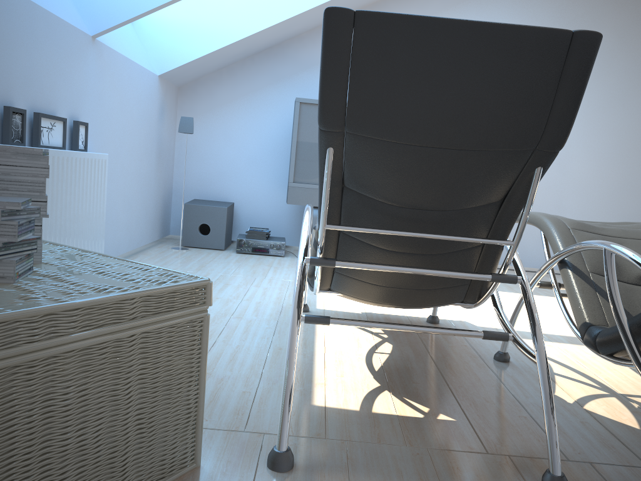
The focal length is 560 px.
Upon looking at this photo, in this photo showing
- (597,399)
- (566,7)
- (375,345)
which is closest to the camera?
(597,399)

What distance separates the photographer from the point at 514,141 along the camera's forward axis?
63.2 inches

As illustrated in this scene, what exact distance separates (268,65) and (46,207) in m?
4.35

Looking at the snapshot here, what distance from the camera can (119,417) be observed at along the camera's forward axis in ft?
4.05

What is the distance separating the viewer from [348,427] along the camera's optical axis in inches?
70.6

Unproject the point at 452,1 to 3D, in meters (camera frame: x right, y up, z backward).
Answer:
(1.27, 2.30, -5.35)

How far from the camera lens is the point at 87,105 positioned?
11.3 feet

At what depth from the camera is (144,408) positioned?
1.29m

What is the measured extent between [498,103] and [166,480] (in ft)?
4.35

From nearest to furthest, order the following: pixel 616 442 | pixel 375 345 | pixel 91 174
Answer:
pixel 616 442, pixel 375 345, pixel 91 174

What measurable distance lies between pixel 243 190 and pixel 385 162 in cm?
402

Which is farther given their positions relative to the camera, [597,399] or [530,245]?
[530,245]

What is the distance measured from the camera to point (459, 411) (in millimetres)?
2002

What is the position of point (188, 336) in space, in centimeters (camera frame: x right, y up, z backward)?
(-33, -24, -139)

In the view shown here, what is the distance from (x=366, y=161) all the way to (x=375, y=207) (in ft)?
0.65

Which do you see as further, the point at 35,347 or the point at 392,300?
the point at 392,300

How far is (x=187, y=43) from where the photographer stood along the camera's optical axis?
4.75m

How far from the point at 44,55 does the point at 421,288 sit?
228 cm

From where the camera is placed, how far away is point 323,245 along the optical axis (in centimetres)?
188

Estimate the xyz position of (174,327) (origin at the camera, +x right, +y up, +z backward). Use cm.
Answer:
(-35, -21, -134)

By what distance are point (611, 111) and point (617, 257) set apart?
155 inches

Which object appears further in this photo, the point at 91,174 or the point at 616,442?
the point at 91,174

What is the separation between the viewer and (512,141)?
1.61 metres
